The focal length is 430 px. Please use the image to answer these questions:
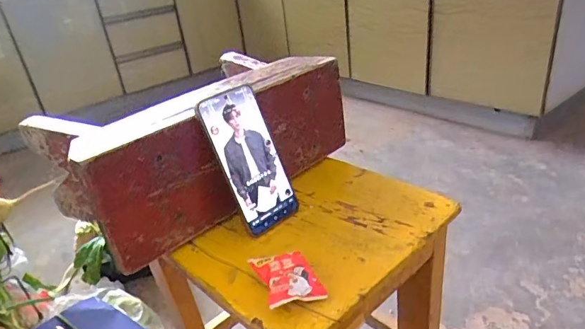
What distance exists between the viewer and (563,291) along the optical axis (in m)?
1.011

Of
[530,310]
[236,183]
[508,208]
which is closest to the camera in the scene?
[236,183]

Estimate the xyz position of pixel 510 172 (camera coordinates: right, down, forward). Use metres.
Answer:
(0.832, 0.030, 1.613)

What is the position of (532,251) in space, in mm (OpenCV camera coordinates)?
(645, 234, 1138)

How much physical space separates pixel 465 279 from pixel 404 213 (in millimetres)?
712

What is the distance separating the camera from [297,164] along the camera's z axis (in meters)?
0.620

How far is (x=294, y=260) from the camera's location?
1.375 ft

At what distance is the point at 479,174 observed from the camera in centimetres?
162.2

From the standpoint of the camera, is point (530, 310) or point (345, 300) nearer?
point (345, 300)

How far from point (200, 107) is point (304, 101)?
189mm

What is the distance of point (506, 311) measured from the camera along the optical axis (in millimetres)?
978

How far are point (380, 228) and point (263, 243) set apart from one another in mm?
133

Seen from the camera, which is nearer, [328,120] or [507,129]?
[328,120]

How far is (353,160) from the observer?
7.439 ft

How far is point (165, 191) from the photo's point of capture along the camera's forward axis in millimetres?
450

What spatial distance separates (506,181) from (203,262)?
4.581 ft

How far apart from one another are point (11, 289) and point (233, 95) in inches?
32.10

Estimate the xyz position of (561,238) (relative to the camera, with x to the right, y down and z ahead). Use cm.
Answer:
(75.2, 20.7, 118.0)

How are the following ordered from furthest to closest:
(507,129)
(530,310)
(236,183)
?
(507,129)
(530,310)
(236,183)

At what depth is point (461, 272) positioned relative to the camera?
110.6 centimetres

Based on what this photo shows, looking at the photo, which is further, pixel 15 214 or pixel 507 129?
pixel 507 129

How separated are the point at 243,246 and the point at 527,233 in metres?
1.058

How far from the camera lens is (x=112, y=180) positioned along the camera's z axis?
41.3 centimetres
